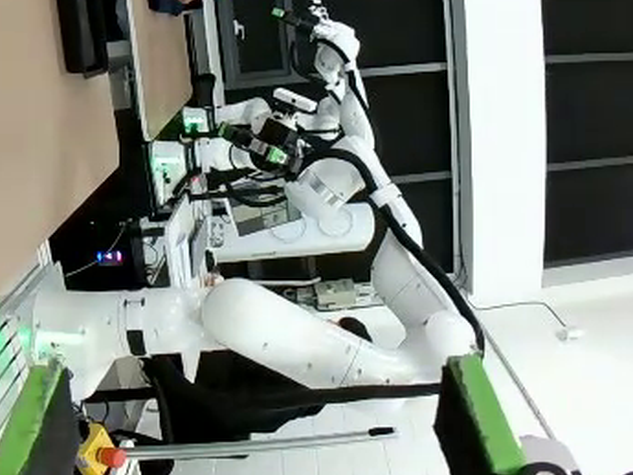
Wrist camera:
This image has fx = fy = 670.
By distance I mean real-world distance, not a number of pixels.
**Length of the straight line joining pixel [566, 226] and pixel [582, 81]? Round it.**
~1.3 m

**Report the depth value at pixel [443, 21]. Round it.**
~4.9 m

**Based on this photo, what's the distance between pixel [542, 239] and pixel [443, 21]? Round it.**
~2.0 m

**Depth of pixel [582, 81] from the viewer? Round it.**
~5.1 m

**Any idea how far pixel [448, 340] is from pixel [538, 246]? Round it.**
~4.7 m

**Estimate the camera's range to pixel [448, 340]. Round it.**
~1.1 m

**From where this photo was taken, how far away is pixel [566, 226]? Round it.**
~5.5 m

**Check: pixel [455, 160] nearer than 4 m to camera? Return a boolean.**
false

